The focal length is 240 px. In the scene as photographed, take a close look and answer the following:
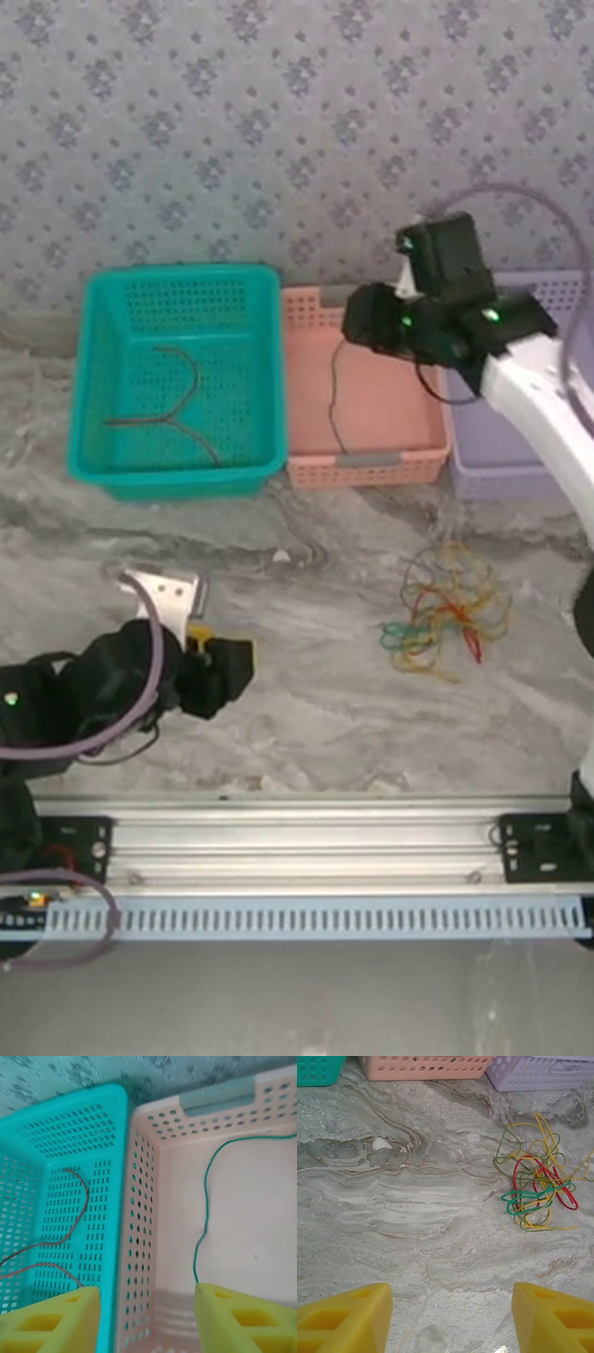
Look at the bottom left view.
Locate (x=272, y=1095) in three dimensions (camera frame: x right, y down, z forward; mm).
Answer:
(132, -116, 258)

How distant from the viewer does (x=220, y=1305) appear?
7.2 cm

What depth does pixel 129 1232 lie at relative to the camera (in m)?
0.265

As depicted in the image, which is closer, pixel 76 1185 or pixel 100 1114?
pixel 100 1114

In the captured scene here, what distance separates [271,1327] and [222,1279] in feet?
0.774

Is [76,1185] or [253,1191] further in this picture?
[76,1185]

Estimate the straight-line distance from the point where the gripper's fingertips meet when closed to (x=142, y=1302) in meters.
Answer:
0.204

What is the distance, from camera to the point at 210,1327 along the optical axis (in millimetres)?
74

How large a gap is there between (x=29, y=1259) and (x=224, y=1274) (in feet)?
1.043

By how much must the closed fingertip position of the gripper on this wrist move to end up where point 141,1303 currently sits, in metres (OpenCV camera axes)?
(-0.008, 0.079, 0.185)

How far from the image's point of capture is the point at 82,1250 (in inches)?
14.66

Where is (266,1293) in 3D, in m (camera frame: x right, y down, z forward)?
(0.128, 0.096, 0.262)

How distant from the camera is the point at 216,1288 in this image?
0.086 meters

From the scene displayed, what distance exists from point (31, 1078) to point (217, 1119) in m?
0.272

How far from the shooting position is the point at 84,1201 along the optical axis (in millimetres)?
396

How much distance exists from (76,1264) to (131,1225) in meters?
0.149

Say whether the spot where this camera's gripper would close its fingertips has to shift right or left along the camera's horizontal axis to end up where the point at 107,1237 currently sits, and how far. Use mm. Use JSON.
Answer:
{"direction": "left", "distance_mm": 40}

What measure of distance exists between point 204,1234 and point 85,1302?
244 millimetres

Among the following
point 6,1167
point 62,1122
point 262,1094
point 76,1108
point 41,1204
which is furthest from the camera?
point 41,1204

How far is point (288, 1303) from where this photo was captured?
252 millimetres

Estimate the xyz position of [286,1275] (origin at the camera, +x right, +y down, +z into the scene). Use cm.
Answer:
(14.8, 7.6, 25.9)

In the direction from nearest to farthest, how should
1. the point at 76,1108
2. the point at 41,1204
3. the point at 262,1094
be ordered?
1. the point at 262,1094
2. the point at 76,1108
3. the point at 41,1204

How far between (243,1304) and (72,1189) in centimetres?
38.1

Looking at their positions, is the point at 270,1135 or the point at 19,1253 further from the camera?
the point at 19,1253

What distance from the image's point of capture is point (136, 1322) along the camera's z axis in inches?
10.48

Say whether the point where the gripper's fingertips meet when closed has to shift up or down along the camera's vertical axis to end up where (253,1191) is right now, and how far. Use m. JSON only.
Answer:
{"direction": "up", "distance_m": 0.051}

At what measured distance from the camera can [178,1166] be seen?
34.3cm
